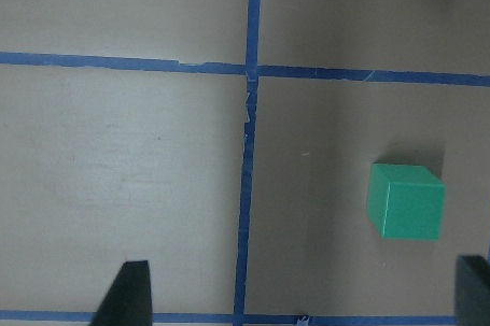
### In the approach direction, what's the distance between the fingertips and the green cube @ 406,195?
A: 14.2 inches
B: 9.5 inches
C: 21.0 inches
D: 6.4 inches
B

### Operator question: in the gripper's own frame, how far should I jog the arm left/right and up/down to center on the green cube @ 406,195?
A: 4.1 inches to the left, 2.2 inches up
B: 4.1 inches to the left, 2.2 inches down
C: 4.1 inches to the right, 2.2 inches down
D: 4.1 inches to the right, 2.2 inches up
C

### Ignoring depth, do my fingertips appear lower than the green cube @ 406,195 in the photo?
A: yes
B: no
A

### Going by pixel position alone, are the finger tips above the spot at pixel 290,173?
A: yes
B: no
B

